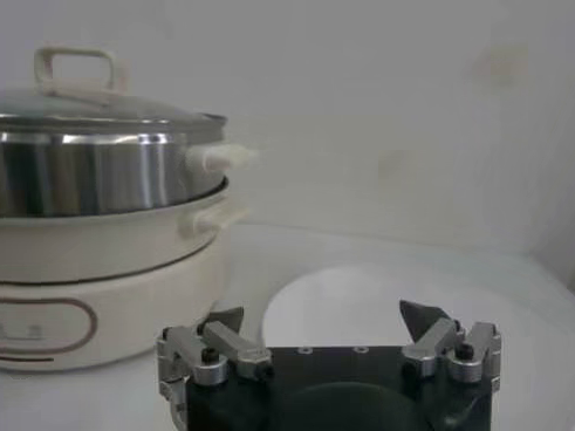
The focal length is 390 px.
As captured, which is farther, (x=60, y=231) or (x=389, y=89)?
(x=389, y=89)

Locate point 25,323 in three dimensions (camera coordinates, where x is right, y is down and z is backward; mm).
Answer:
(-216, 89, -324)

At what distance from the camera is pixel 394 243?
706mm

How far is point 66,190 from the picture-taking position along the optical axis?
11.93 inches

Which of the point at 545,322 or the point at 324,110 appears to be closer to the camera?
the point at 545,322

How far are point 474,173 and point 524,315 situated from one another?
307 millimetres

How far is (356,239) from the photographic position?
27.89 inches

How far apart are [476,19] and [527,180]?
28.5 cm

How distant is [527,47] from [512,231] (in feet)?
1.021

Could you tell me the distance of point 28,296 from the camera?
1.040 feet

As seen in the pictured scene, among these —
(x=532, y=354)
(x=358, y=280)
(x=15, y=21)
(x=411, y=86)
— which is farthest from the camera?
(x=15, y=21)

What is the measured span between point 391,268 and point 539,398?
24.3cm

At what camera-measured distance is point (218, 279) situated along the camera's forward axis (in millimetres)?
453

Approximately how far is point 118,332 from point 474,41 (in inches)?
25.81

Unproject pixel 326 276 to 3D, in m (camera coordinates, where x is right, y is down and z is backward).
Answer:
(0.051, 0.081, -0.505)

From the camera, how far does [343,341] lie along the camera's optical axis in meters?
0.400

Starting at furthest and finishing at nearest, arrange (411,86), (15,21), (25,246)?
(15,21)
(411,86)
(25,246)

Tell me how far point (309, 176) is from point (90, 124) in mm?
463

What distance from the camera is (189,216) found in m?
0.363

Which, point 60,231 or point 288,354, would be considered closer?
point 288,354

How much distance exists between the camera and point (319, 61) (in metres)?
0.683

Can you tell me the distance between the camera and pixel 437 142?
26.19 inches

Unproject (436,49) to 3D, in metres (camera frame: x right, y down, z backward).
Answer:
(0.246, -0.274, -0.629)
